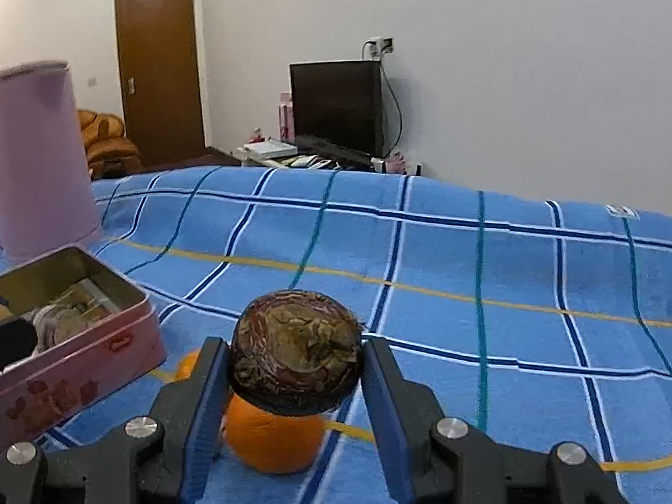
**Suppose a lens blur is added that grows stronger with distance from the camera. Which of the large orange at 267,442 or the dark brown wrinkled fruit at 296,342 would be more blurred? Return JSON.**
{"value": "the large orange"}

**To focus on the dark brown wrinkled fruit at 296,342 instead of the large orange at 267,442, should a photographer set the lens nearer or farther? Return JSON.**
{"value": "nearer"}

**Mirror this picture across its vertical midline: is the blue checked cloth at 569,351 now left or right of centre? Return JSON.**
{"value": "left"}

